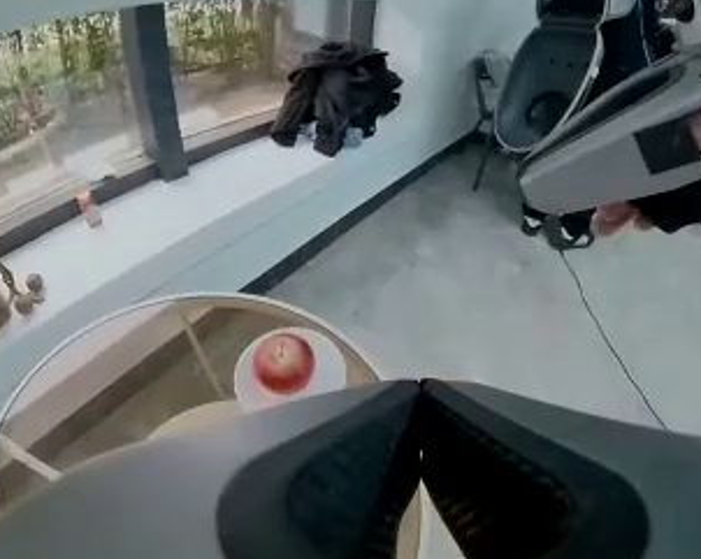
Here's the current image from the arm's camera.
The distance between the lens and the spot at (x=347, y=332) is 1.22 metres.
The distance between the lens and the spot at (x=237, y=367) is 0.56 metres.
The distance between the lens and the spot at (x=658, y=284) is 1.32 metres.
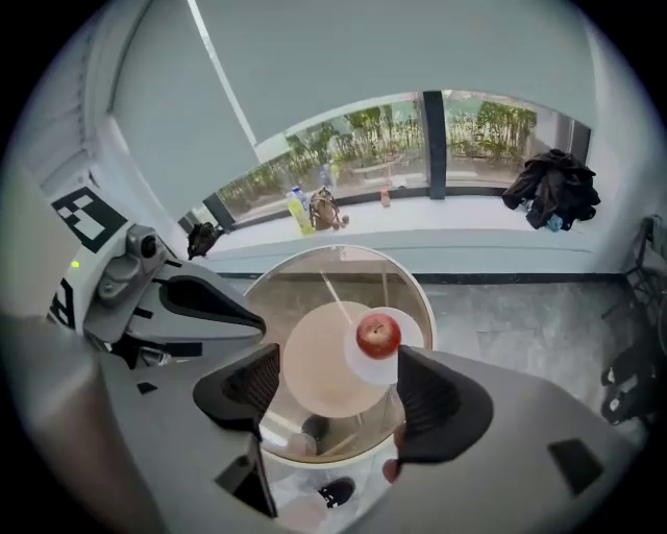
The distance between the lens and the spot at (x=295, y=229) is 0.96 metres.
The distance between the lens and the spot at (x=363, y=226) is 0.76 metres.
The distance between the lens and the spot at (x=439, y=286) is 0.86 metres.
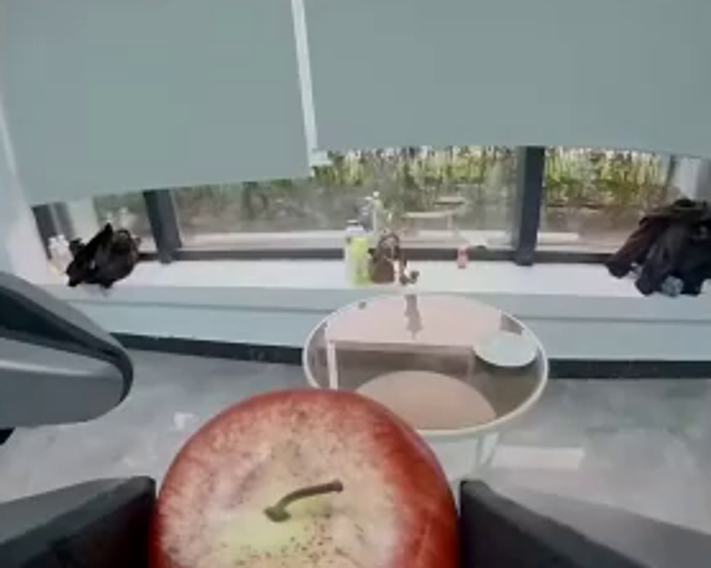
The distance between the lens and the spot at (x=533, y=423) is 1.42 metres.
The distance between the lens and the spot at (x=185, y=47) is 1.44 metres.
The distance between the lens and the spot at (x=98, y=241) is 1.75 metres.
